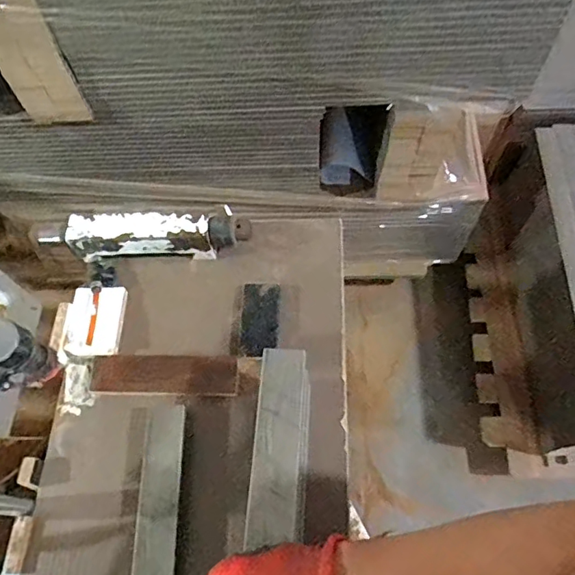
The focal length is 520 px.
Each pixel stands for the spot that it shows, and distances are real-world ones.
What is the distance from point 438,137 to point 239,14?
0.457m

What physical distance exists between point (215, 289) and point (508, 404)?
951 mm

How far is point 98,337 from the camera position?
2.253 ft

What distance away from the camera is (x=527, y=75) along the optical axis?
103.1cm

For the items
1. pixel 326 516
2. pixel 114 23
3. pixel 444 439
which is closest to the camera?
pixel 326 516

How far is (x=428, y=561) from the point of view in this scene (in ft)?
1.417

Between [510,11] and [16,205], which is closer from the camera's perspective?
[510,11]

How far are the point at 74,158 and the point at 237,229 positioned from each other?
702mm

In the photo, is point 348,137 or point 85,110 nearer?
point 85,110

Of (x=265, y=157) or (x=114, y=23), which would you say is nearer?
(x=114, y=23)

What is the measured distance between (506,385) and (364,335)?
425 millimetres

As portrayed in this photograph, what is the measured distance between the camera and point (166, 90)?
1118 millimetres

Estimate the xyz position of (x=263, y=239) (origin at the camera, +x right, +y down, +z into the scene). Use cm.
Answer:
(-3.6, -7.0, 76.2)

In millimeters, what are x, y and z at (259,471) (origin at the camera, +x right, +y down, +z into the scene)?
(-27, 180, 503)

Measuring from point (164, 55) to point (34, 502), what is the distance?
33.79 inches

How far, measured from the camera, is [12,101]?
3.537ft

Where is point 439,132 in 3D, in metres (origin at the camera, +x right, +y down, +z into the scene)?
(0.307, -0.312, 1.037)

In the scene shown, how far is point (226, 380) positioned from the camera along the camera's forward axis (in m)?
0.667

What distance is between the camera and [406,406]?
1.493 m

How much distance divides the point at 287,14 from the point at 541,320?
0.958 metres

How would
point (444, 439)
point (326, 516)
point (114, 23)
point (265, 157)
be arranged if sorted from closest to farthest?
point (326, 516) < point (114, 23) < point (265, 157) < point (444, 439)

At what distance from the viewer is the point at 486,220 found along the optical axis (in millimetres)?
1609

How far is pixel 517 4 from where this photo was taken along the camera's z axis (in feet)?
3.354
